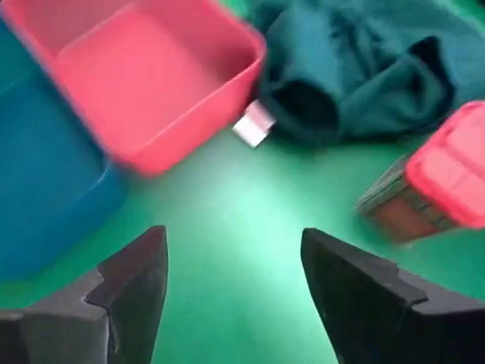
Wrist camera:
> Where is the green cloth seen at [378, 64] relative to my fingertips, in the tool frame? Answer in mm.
120mm right, 53mm up, 168mm forward.
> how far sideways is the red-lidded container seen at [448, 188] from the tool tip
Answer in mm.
114mm right.
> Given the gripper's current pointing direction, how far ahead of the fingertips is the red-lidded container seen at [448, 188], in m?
0.061m.
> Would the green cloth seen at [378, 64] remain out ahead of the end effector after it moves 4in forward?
Yes.
